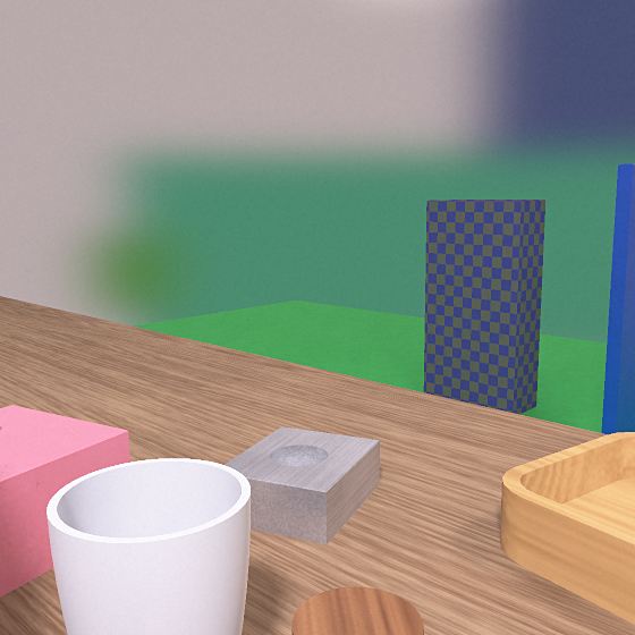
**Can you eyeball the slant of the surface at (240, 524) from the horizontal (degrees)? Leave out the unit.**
88

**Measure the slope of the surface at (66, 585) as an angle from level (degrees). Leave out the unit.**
86

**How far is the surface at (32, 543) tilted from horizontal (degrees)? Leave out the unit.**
90

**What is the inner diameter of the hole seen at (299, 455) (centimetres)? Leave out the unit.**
2.5

